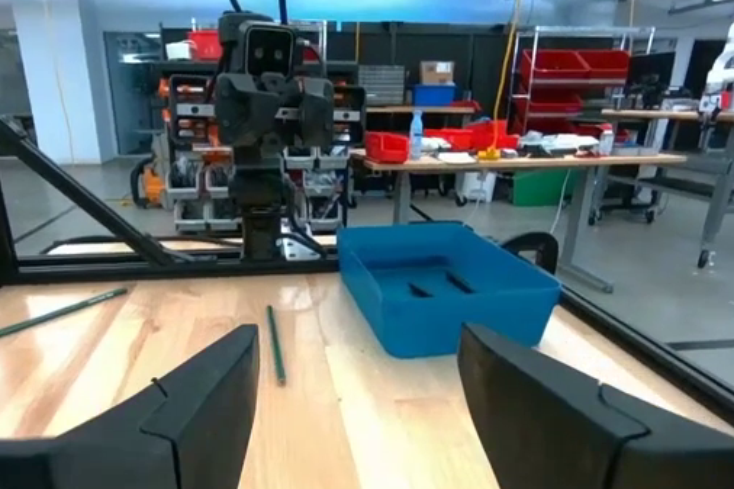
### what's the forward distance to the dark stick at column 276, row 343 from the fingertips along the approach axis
33.2 cm.

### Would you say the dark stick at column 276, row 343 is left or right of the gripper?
Left.

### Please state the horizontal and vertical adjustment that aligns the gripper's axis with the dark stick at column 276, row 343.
Left 5.0 cm and down 19.5 cm.

